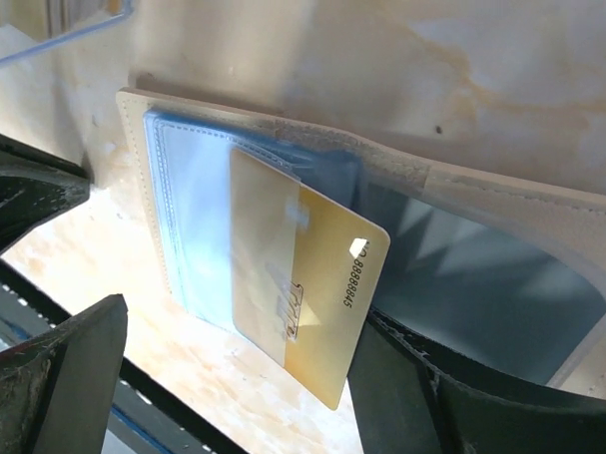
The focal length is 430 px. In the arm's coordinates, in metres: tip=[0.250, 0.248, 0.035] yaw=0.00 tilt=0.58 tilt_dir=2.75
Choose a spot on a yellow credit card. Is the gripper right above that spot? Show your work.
Yellow credit card: pixel (301, 313)
Going straight down, the gripper lands at: (237, 296)
Error right in the image ~ 0.026 m
Error up in the image ~ 0.009 m (as if seen from straight overhead; perspective puts the point's pixel below the landing spot)
Image right, in the arm's axes = (cos(yaw), sin(yaw)) = (cos(0.00), sin(0.00)) = (1.000, 0.000)
Image up, in the arm's axes = (-sin(yaw), cos(yaw)) = (0.000, 1.000)
Move = error right * image right + error up * image up = 0.026 * (1.000, 0.000) + 0.009 * (0.000, 1.000) = (0.026, 0.009) m
Goal = tip + move = (0.250, 0.248) + (0.026, 0.009) = (0.276, 0.257) m
Distance to move = sqrt(0.026**2 + 0.009**2) = 0.028 m
Lined up (within 0.02 m)? 0.028 >= 0.02, so no
